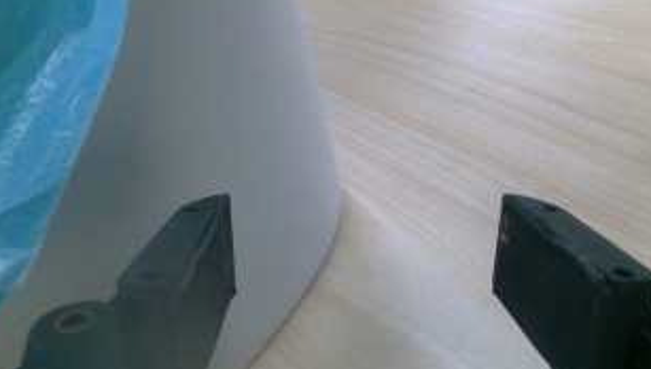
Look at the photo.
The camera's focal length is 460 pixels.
range the point at (304,196) to the point at (47,285) (mm) = 102
the bin wall seen at (217,102) range from camera (mm) = 134
additional distance the point at (437,81) beyond the point at (47,285) (mm) = 172
camera proximity the point at (329,196) vs the point at (251,308) = point at (251,308)
